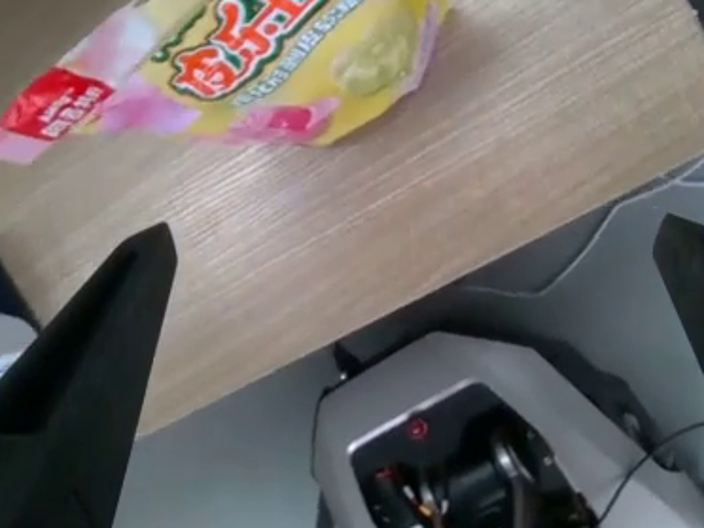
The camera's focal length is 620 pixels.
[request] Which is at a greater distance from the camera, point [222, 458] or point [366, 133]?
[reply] point [222, 458]
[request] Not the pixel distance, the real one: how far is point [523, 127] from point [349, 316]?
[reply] 6 in
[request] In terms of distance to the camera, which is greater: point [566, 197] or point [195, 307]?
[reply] point [195, 307]
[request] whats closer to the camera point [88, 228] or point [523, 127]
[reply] point [523, 127]
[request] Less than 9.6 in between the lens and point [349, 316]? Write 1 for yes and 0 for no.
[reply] 0
